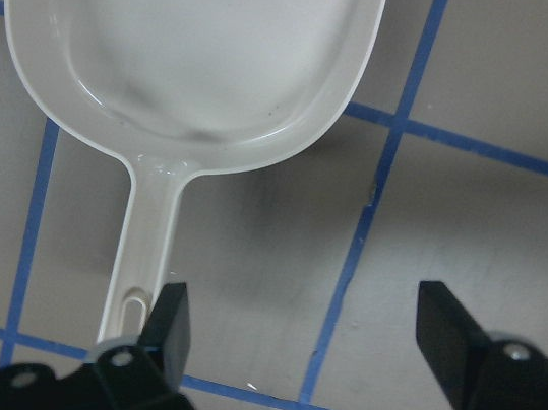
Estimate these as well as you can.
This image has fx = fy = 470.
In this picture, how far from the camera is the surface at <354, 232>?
0.366 m.
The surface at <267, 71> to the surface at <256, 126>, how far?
0.038 m.
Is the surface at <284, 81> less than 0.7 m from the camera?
Yes.
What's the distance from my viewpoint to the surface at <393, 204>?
0.364 m.
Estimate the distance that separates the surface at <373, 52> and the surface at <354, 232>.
0.138 m.
